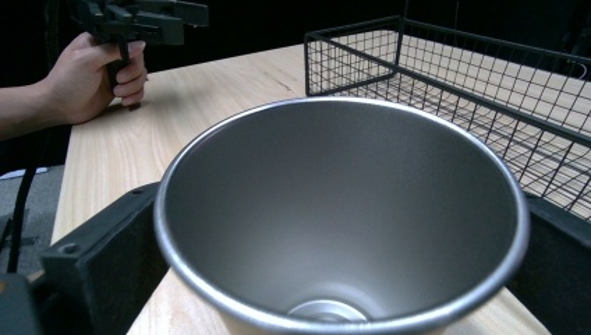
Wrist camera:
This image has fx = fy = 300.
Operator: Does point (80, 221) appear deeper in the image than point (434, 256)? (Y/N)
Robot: Y
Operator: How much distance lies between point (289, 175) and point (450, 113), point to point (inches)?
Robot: 11.0
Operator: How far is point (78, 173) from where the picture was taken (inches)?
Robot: 10.8
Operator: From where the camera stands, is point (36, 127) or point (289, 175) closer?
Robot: point (289, 175)
